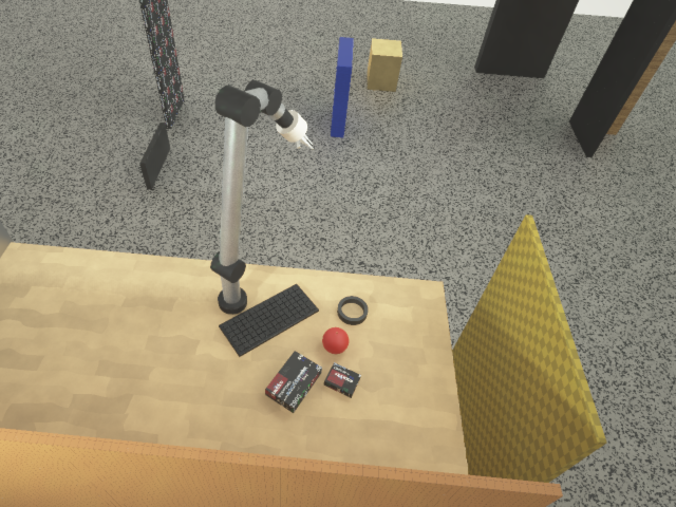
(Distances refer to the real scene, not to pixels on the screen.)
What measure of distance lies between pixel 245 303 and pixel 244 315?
4.1 centimetres

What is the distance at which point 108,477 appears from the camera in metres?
0.942

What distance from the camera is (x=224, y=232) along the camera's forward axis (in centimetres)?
130.1

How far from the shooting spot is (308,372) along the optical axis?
137.8 cm

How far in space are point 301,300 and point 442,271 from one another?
4.011 feet

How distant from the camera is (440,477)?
0.844m

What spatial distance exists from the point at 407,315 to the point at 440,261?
110.7 centimetres

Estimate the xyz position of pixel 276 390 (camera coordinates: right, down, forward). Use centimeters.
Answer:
(-17.5, 38.6, 133.1)

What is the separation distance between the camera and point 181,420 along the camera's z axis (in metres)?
1.286

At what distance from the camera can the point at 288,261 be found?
253.5cm

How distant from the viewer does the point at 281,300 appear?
1565mm

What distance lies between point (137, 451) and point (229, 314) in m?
0.721

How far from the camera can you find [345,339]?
1.434m

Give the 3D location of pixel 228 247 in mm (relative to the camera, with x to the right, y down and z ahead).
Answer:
(-311, -16, 1331)

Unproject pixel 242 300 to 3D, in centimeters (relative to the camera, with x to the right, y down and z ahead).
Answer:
(-31.1, 15.3, 152.5)

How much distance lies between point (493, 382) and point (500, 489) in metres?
0.777

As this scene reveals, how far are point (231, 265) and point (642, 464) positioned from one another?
1.858 m

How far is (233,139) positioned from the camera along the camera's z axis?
112.0 cm
